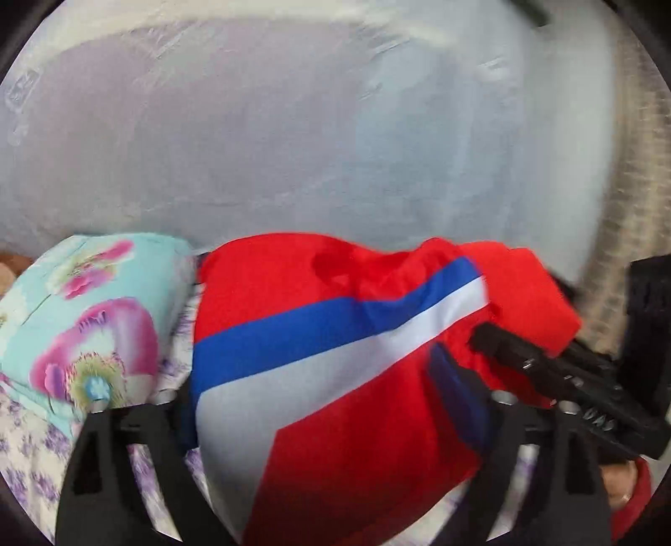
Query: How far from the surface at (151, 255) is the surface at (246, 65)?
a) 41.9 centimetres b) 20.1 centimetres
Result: a
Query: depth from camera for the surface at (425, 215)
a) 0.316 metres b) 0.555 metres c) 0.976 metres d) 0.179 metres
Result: b
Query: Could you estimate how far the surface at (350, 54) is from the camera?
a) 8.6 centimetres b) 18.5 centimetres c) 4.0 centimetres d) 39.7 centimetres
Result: d
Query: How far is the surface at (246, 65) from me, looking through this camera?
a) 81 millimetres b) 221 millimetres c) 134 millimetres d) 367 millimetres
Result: d
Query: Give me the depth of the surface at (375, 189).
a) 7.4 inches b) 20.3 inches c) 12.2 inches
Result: b
